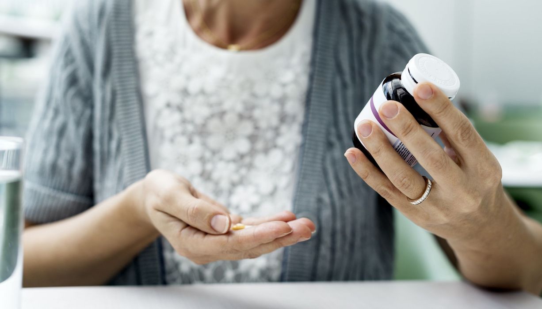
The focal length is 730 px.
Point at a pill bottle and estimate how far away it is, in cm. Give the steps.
Position in the image: (406, 98)
Edge pixels: (362, 151), (443, 61)
Apparent span = √((443 − 362)² + (151 − 61)²) = 121 px
Real span ≈ 9.0 cm
Distance from the camera = focal length × real span / apparent span = 730 × 9.0 / 121 = 54.3 cm
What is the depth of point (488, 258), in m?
0.663
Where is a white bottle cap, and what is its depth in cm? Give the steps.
Position in the image: (430, 74)
Edge pixels: (405, 67), (459, 83)
Apparent span = √((459 − 405)² + (83 − 67)²) = 56 px
Real span ≈ 4.2 cm
Distance from the camera = focal length × real span / apparent span = 730 × 4.2 / 56 = 54.8 cm
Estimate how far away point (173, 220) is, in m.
0.613
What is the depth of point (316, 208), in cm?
79.1
